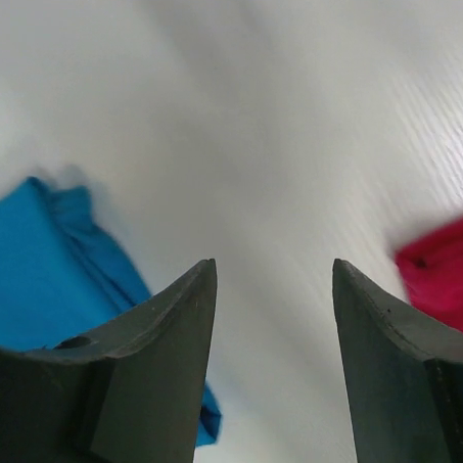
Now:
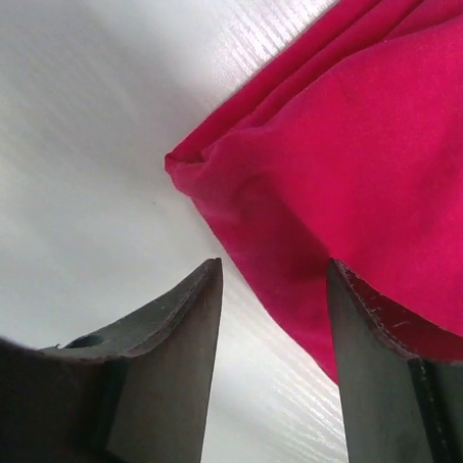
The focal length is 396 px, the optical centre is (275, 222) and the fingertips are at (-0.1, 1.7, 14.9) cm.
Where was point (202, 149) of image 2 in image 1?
[425, 256]
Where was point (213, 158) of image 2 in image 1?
[432, 270]
